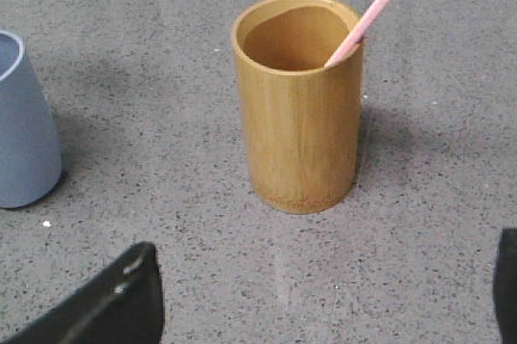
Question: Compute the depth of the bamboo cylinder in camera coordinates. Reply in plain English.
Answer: Roughly 33.7 centimeters.

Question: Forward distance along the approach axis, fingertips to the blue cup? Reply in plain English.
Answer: About 22.8 centimeters, forward only.

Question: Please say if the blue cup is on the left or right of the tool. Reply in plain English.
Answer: Left, judging by the image.

